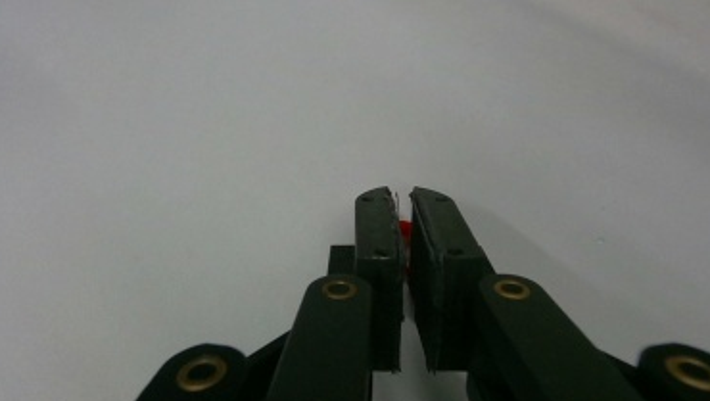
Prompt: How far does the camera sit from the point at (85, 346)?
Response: around 4.3 inches

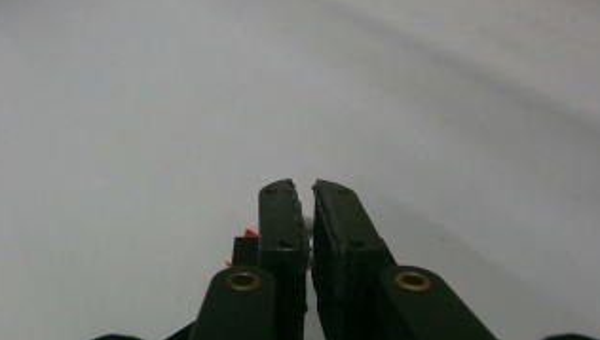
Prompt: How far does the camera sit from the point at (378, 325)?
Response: around 3.0 inches

